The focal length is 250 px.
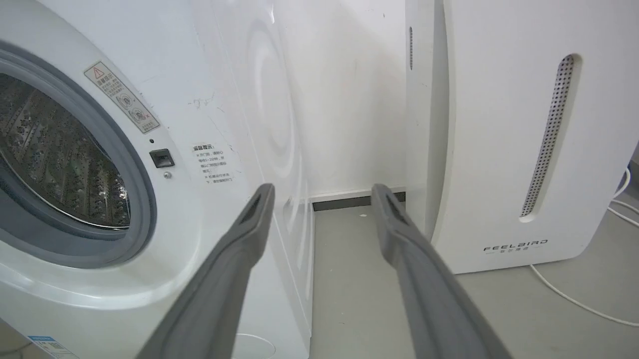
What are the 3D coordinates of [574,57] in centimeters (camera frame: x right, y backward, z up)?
(38.8, -34.9, 18.1)

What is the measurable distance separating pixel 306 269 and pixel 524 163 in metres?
0.490

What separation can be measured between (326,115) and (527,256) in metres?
0.636

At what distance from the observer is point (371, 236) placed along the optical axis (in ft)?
2.584

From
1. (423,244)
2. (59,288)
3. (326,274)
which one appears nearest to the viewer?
(423,244)

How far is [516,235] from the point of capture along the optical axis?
0.521 metres

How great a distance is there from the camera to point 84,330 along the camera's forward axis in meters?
0.451

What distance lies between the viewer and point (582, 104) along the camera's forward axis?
0.380 m

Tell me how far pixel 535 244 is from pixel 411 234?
0.658m

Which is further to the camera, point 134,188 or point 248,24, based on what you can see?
point 248,24

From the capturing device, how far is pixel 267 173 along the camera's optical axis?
1.170ft

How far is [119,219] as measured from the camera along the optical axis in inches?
19.16

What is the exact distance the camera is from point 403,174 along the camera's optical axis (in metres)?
0.846

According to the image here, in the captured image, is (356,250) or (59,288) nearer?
(59,288)

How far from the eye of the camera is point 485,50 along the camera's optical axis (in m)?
0.350

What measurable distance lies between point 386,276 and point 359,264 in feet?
0.276

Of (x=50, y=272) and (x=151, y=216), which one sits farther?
(x=50, y=272)

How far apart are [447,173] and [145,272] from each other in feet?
1.804

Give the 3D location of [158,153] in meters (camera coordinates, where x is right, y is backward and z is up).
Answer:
(-0.187, -0.285, 0.028)

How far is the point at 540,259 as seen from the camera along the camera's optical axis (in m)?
0.567

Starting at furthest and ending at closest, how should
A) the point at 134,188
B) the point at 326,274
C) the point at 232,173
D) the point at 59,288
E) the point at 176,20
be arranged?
the point at 326,274 → the point at 59,288 → the point at 134,188 → the point at 232,173 → the point at 176,20

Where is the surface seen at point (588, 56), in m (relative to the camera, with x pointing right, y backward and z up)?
(0.405, -0.343, 0.182)

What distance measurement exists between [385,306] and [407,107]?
0.472 meters
